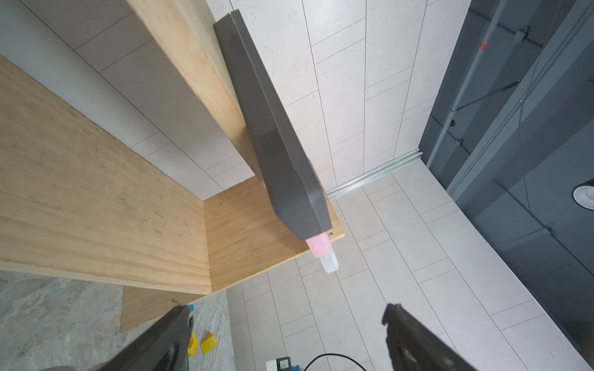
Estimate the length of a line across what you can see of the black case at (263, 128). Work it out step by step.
True span ≈ 2.8 cm
Opposite edges: (249, 135), (288, 117)
Span in pixels = sqrt((288 - 249)^2 + (135 - 117)^2) = 43 px
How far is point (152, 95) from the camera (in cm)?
41.3
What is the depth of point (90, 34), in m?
0.325
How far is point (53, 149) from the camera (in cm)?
23.3
